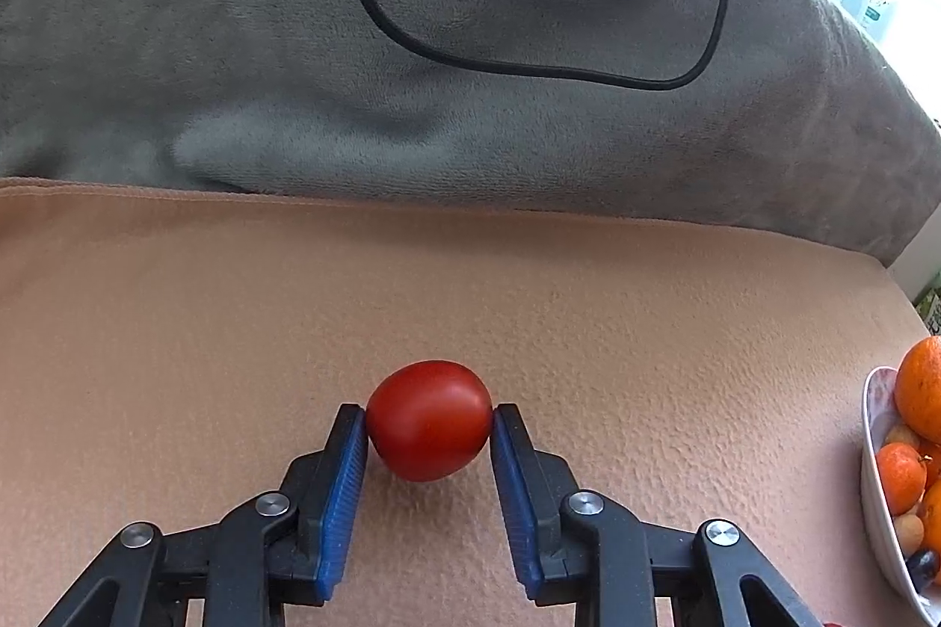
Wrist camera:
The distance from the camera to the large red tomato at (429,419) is 108 millimetres.
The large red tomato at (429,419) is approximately 32 millimetres in width.
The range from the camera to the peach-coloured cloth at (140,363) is 133 millimetres.
